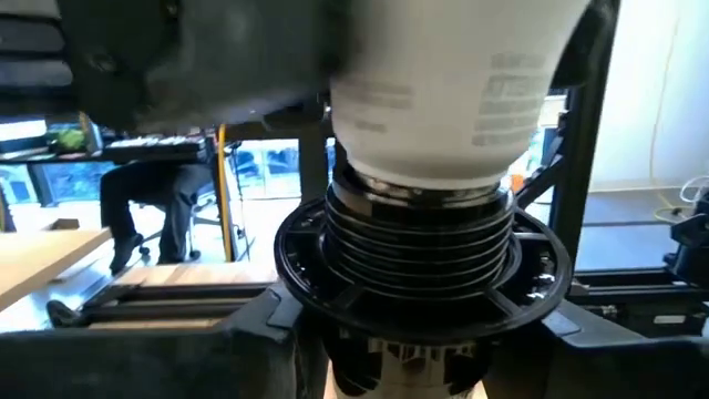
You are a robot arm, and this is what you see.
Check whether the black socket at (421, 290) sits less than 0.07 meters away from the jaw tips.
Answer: yes
